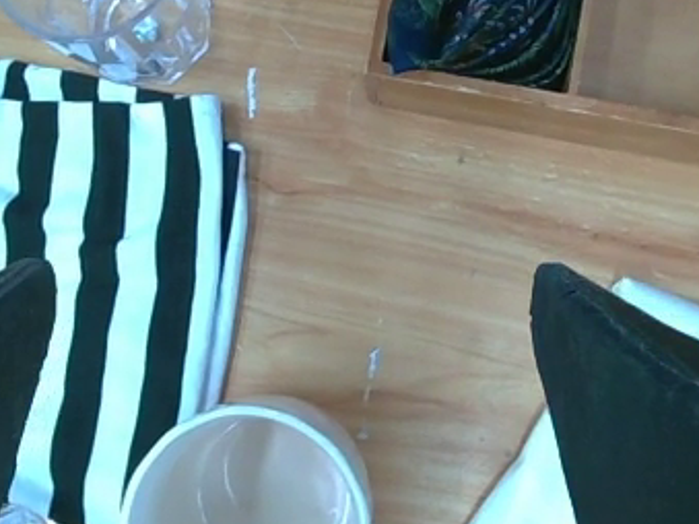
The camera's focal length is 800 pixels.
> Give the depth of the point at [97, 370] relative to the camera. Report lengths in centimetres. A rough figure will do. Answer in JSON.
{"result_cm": 37}
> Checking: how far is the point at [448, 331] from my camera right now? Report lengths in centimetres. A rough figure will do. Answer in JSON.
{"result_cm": 38}
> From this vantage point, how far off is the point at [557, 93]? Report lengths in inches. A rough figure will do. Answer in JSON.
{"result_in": 13}
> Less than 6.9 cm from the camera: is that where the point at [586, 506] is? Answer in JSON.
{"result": false}
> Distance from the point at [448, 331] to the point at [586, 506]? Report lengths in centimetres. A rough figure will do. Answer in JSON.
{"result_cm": 25}
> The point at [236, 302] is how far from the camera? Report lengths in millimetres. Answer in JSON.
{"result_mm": 378}
